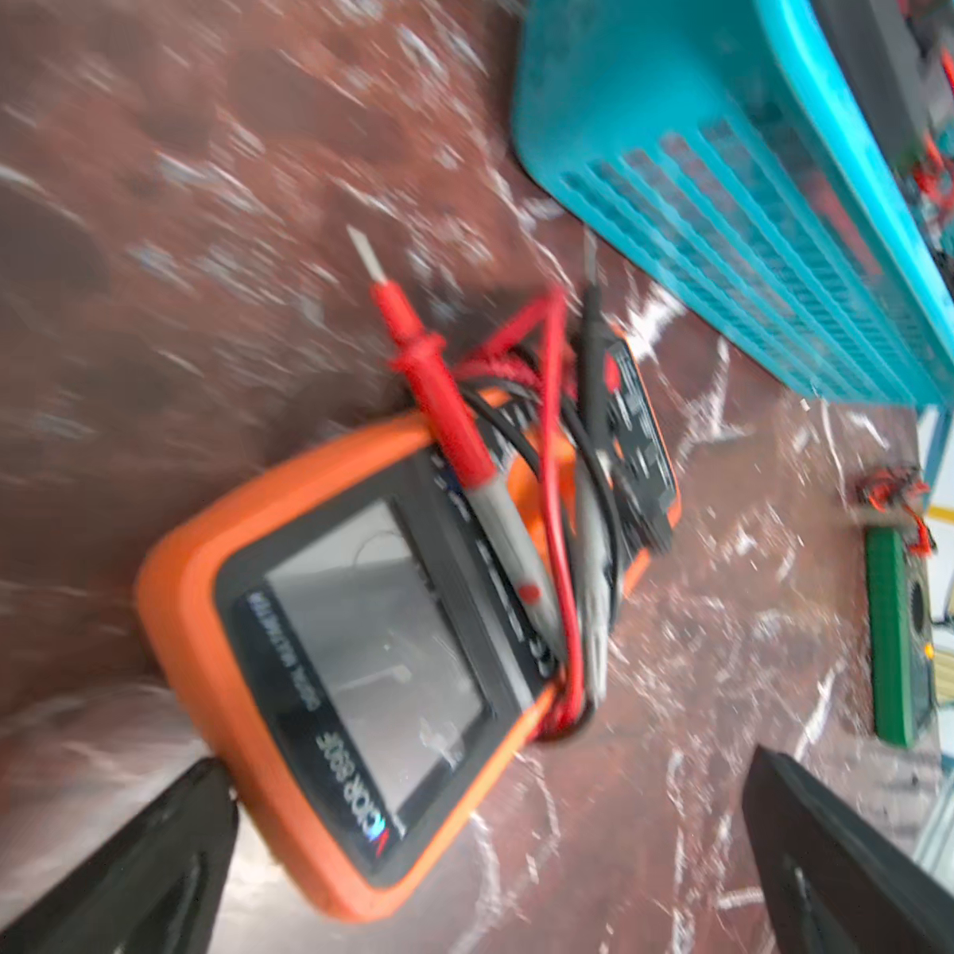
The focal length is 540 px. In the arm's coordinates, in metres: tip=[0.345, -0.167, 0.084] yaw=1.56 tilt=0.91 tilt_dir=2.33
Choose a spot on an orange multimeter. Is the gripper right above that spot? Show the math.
Orange multimeter: at (358, 661)
Where the gripper would land: (422, 743)
Error right in the picture ≈ -0.014 m
Error up in the picture ≈ 0.017 m
Picture right, in the arm's axes = (cos(yaw), sin(yaw)) = (cos(1.56), sin(1.56)) = (0.011, 1.000)
Picture up, in the arm's axes = (-sin(yaw), cos(yaw)) = (-1.000, 0.011)
Move = error right × picture right + error up × picture up = -0.014 × (0.011, 1.000) + 0.017 × (-1.000, 0.011) = (-0.017, -0.014) m
Target = tip + move = (0.345, -0.167) + (-0.017, -0.014) = (0.328, -0.181) m
Length of the move = √((-0.017)² + (-0.014)²) = 0.022 m
Lined up (within 0.02 m)? 0.022 ≥ 0.02, so no
